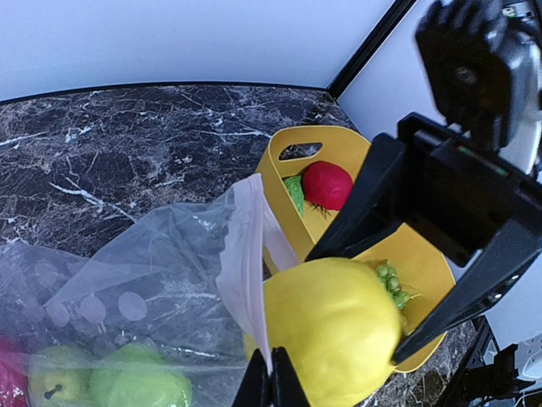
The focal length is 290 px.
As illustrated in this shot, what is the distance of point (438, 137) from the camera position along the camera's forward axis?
0.134 m

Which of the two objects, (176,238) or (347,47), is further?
(347,47)

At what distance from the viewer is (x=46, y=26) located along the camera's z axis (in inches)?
10.91

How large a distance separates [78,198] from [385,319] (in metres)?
0.339

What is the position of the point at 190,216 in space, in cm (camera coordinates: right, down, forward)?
(-9.0, 1.5, 34.9)

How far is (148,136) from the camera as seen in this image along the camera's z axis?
39.2 centimetres

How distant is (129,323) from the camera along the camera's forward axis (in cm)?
25.3

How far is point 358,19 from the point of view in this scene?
0.563m

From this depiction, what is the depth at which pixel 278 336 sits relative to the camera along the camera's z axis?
0.338ft

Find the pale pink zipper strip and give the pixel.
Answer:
[246,254]

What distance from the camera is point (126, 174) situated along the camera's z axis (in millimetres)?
346

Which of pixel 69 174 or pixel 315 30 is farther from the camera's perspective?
pixel 315 30

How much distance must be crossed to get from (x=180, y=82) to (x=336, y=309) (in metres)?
0.501

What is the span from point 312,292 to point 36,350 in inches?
10.55

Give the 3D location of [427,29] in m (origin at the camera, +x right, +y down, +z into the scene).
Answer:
(0.050, -0.054, 0.068)

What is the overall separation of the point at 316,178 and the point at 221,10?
12.85 inches

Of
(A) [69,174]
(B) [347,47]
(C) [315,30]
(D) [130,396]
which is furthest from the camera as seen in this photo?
(B) [347,47]

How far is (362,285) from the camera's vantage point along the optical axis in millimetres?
108
